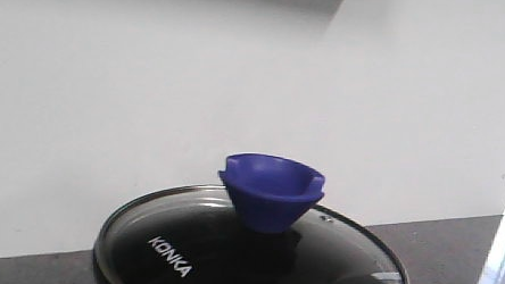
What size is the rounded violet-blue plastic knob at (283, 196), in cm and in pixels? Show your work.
Actual size ≈ 4.5 cm
Edges: (226, 187), (315, 202)
Apparent size = √((315 - 226)² + (202 - 187)²) = 90 px
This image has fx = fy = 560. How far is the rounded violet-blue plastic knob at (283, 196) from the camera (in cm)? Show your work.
Depth = focal length × actual size / apparent size = 560 × 4.5 / 90 = 28.0 cm
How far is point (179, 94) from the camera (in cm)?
52.9
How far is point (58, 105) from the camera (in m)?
0.478
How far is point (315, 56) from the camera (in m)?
0.587
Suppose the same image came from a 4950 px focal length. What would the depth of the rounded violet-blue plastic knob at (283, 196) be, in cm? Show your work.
Depth = focal length × actual size / apparent size = 4950 × 4.5 / 90 = 247.5 cm
